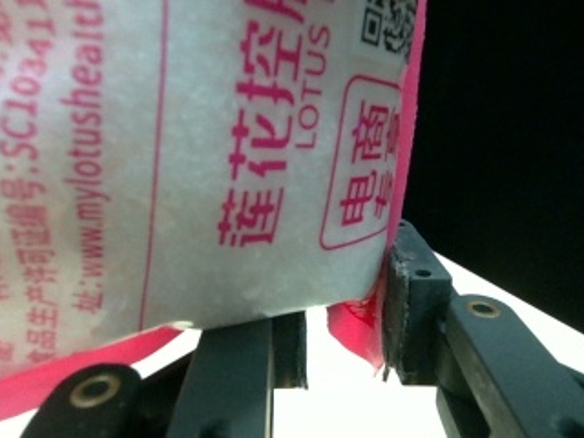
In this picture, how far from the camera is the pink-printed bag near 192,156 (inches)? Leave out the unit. 2.1
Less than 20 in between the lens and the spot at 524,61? yep
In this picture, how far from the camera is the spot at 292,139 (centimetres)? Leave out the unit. 5.7
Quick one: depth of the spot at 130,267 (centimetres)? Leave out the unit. 5.8
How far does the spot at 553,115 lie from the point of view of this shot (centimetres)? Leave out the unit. 30.2
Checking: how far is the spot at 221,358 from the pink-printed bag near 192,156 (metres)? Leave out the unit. 0.031
